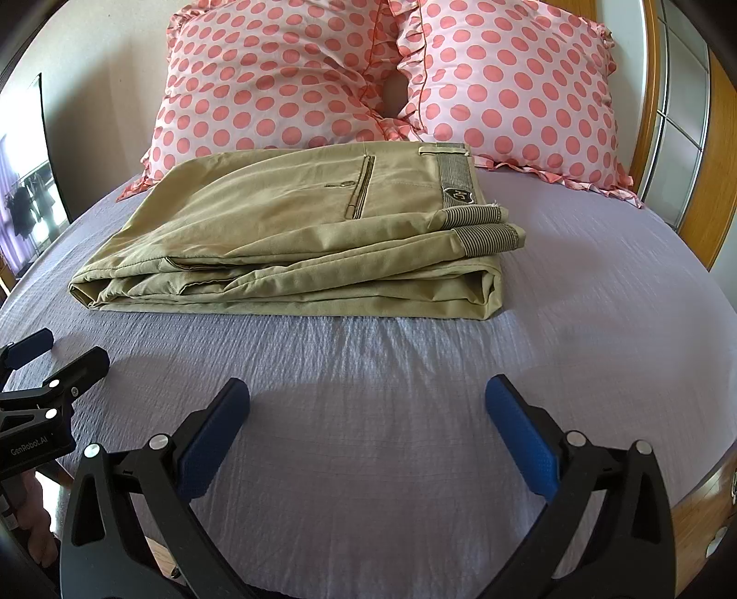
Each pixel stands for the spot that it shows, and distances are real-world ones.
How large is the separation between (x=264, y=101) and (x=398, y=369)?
424 millimetres

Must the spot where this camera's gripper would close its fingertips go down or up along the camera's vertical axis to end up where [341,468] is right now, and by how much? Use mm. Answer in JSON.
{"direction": "down", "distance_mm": 25}

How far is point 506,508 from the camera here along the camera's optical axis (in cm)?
7.5

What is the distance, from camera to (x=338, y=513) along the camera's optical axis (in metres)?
0.079

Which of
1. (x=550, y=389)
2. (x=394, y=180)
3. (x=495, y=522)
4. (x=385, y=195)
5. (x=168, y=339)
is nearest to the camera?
(x=495, y=522)

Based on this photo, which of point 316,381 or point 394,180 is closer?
point 316,381

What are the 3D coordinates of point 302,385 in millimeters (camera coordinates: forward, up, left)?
(117, -37, 28)

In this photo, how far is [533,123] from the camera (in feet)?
0.943

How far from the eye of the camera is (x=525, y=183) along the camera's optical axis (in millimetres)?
305

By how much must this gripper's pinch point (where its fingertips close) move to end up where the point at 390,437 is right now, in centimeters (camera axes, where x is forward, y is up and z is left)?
(-2.9, -1.6, -0.8)

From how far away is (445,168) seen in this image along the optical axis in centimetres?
23.8

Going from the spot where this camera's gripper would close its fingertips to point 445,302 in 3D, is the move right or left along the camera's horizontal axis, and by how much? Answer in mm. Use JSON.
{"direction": "right", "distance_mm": 40}

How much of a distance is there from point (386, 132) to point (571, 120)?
0.955 feet

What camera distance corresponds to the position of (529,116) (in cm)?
28.4

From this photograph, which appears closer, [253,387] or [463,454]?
[463,454]

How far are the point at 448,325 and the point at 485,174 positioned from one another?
265 mm

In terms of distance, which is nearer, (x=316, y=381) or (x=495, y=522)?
(x=495, y=522)

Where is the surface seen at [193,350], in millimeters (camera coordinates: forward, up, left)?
(129, -26, 93)

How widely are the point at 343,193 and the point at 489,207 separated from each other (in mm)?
108

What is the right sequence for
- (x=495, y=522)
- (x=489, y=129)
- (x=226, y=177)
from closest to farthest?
(x=495, y=522)
(x=226, y=177)
(x=489, y=129)

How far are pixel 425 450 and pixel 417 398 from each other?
0.076 feet

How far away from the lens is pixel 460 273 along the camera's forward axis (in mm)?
138

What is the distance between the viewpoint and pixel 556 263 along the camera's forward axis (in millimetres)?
180

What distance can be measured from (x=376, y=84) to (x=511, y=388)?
54.7 cm

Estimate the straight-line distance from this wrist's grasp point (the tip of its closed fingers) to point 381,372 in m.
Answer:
0.010

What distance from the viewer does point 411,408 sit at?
10.9cm

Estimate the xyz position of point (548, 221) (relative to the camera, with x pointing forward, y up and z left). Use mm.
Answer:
(230, 78, -177)
